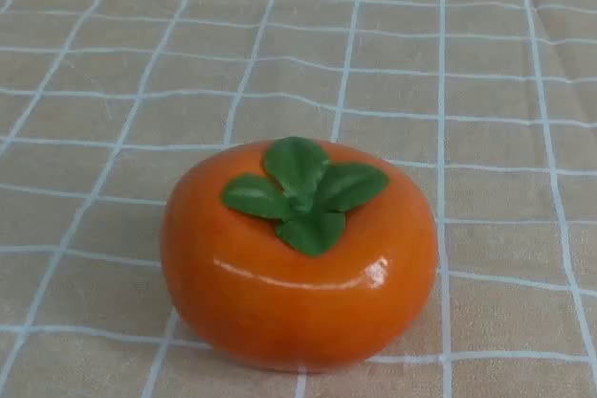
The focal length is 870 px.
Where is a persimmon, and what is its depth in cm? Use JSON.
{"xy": [301, 250], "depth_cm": 25.1}
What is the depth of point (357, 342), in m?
0.262
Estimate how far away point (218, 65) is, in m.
0.438
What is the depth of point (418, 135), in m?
0.396
